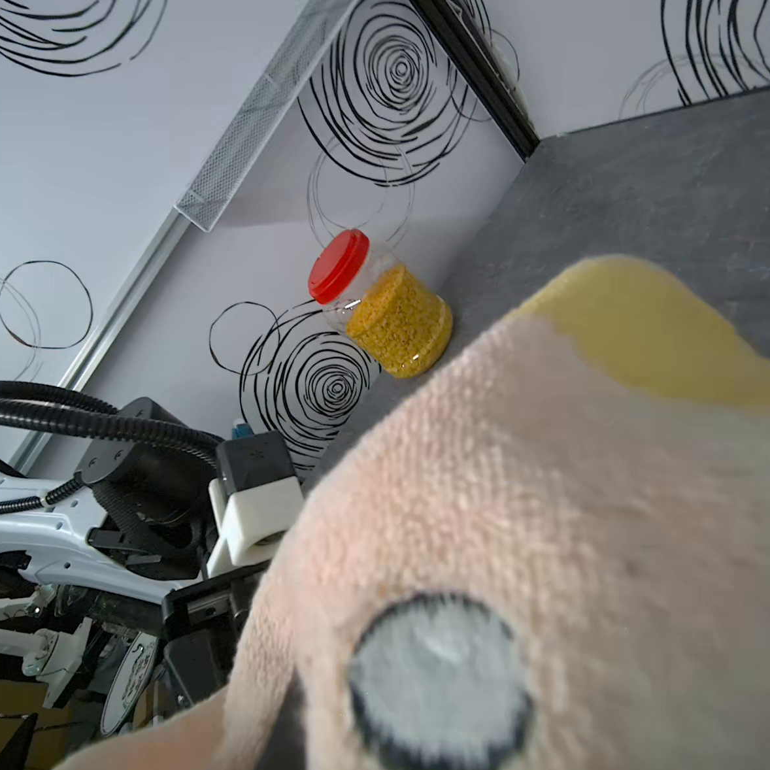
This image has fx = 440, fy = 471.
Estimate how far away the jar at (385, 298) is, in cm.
59.8
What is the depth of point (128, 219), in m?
0.632
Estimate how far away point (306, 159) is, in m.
0.695
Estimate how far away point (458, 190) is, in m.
0.795
